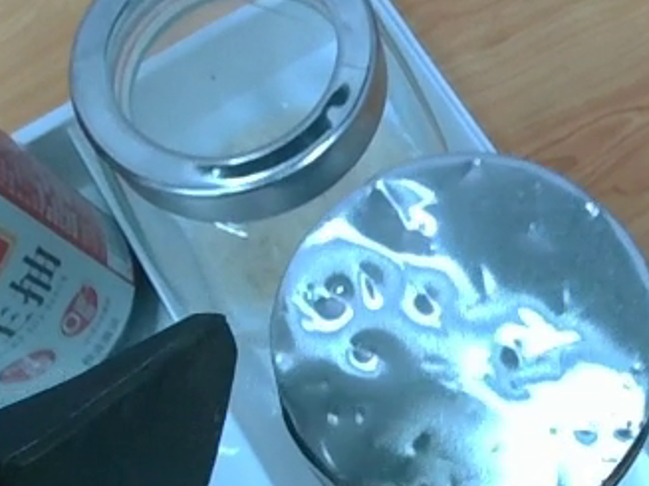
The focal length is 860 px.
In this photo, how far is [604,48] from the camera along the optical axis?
29.4 centimetres

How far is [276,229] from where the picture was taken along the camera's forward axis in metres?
0.199

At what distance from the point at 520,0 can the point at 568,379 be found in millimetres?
224

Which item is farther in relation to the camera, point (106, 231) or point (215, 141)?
point (215, 141)

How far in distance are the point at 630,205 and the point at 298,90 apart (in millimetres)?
120

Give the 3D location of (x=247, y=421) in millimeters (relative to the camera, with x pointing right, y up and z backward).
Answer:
(-23, -55, -274)

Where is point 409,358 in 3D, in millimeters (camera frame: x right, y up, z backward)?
(12, -16, -119)

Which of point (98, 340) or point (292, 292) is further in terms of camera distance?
point (98, 340)

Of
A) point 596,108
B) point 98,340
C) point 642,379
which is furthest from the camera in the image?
point 596,108

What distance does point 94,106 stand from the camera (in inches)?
7.65

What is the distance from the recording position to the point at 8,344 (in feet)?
0.729

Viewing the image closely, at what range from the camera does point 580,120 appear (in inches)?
11.32

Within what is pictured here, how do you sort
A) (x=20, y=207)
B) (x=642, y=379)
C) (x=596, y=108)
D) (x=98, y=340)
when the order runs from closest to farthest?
(x=642, y=379)
(x=20, y=207)
(x=98, y=340)
(x=596, y=108)

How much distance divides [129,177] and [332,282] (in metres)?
0.080

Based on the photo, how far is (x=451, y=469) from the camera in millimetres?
113

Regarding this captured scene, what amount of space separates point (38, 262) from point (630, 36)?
8.16 inches

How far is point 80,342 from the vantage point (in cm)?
24.5

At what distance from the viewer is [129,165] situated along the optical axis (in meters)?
0.188

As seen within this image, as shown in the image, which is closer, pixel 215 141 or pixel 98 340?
pixel 98 340

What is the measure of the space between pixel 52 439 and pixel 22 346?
13.6cm

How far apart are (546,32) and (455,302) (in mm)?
208

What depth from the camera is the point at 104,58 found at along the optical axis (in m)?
0.198

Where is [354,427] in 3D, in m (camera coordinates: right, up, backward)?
(0.004, -0.025, -0.118)
